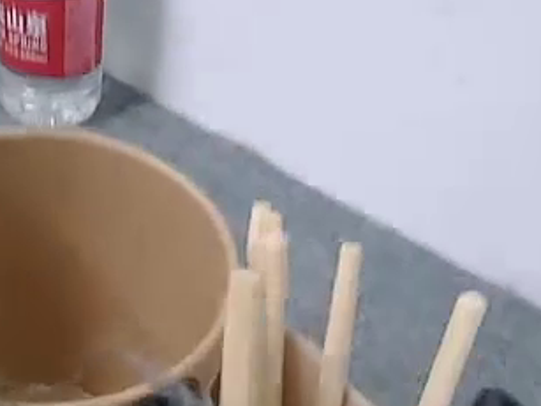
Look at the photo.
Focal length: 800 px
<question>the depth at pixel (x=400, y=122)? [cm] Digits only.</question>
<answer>44.2</answer>
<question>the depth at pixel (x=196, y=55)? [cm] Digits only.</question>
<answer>50.3</answer>
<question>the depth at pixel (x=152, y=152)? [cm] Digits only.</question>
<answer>48.9</answer>
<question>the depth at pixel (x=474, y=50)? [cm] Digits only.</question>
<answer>40.2</answer>
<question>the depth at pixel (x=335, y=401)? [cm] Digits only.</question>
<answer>17.0</answer>
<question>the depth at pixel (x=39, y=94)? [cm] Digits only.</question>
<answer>48.0</answer>
